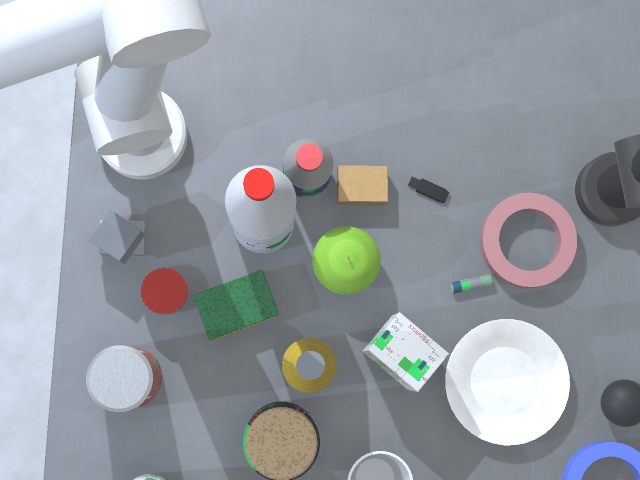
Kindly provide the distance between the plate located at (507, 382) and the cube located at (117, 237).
1.6 feet

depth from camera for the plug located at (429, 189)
4.6 feet

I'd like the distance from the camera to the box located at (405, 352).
4.2 feet

